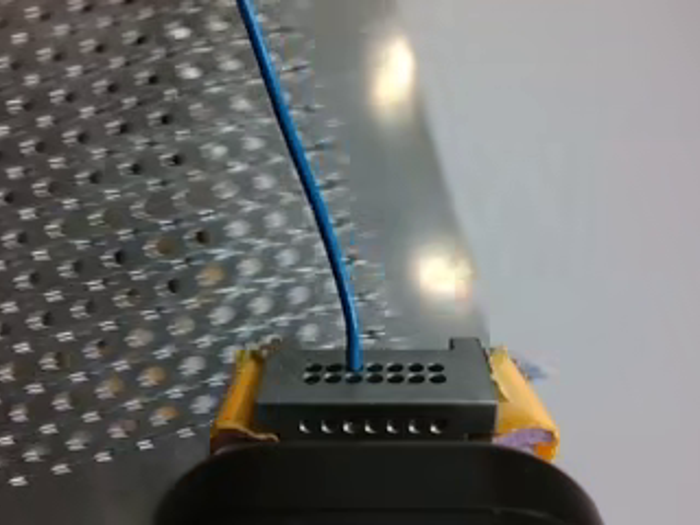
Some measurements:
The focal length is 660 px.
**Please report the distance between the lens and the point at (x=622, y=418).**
Around 39.2 cm

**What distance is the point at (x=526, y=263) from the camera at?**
Around 37.2 cm

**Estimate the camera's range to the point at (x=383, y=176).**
Around 34.1 cm

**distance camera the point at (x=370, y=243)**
Around 33.9 cm

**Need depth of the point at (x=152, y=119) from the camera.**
Around 32.4 cm

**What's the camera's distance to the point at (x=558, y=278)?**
Around 37.6 cm

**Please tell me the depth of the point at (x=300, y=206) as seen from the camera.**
Around 33.4 cm

